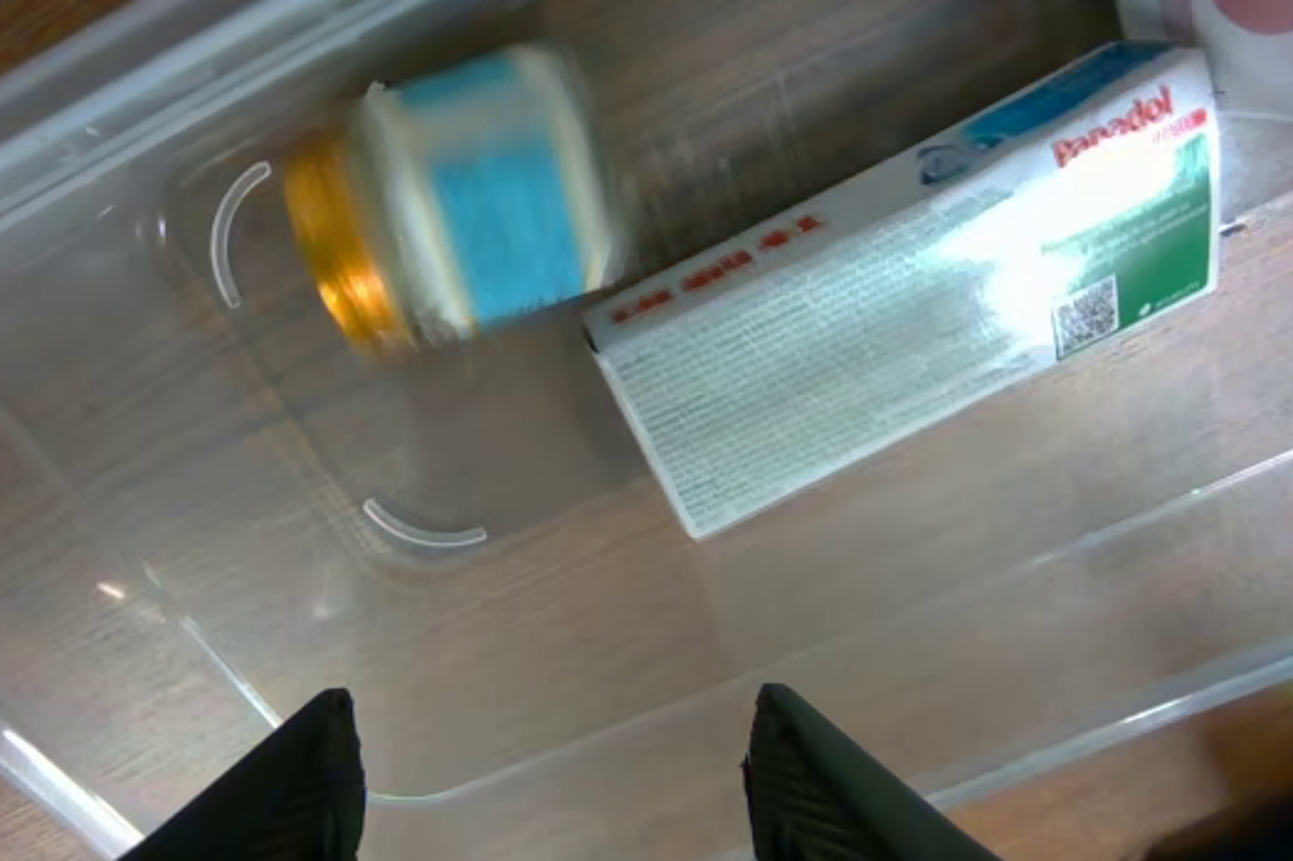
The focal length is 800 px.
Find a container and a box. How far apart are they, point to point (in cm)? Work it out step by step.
Container: pixel (92, 452), depth ~ 18.4 cm
Box: pixel (1017, 238), depth ~ 15.1 cm
Offset across the image ~ 19.9 cm
Depth offset = 18.4 - 15.1 = 3.3 cm
Total distance = sqrt(offset across the image**2 + depth offset**2) = sqrt(19.9**2 + 3.3**2) = 20.2 cm
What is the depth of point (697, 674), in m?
0.237
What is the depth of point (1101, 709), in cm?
26.7
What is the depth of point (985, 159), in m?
0.147
